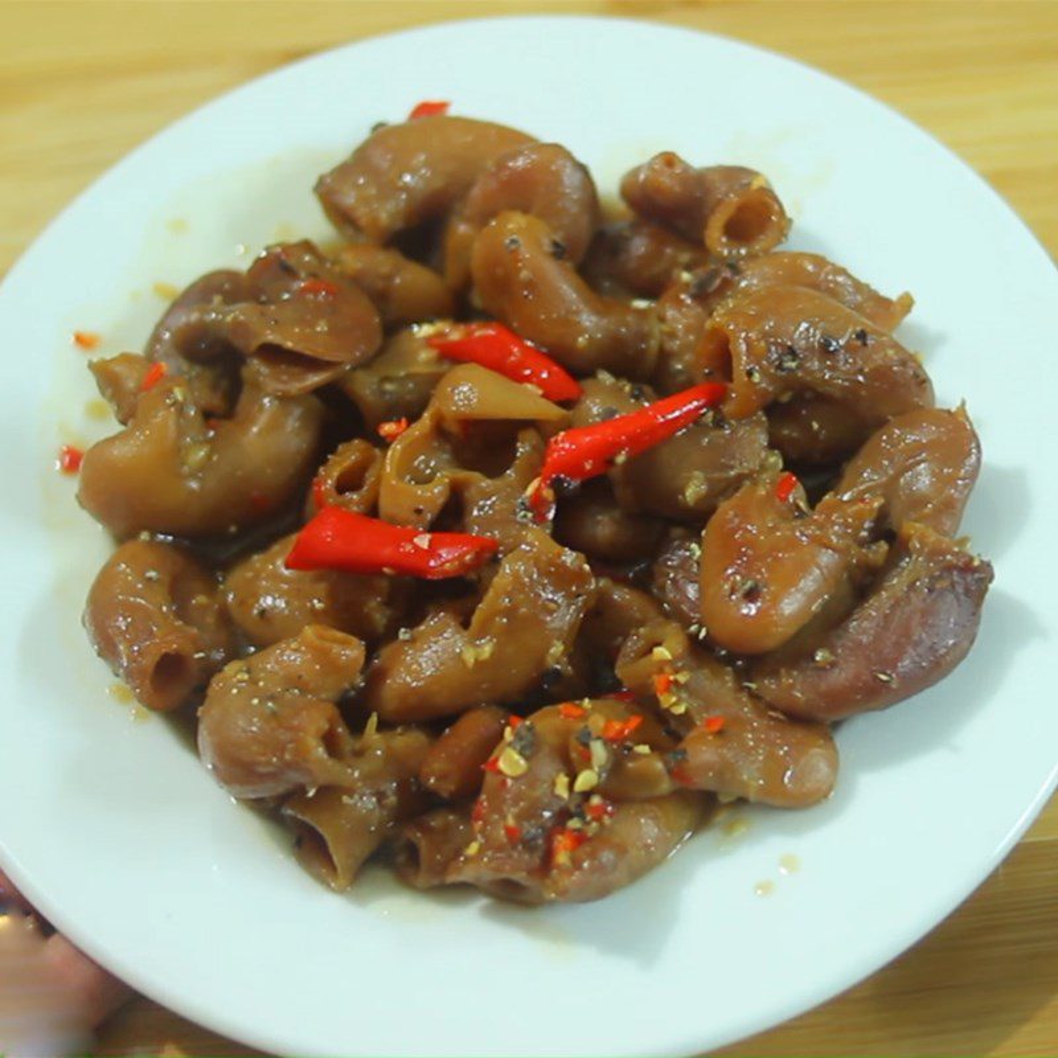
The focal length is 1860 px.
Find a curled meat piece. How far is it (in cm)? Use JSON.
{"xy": [888, 634], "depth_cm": 35.7}
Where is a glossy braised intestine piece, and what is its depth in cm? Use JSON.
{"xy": [545, 815], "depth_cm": 34.9}
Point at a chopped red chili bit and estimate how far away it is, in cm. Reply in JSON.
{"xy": [384, 546], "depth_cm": 38.4}
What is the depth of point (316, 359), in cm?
41.0
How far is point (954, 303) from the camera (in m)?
0.414
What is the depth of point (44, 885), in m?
0.354
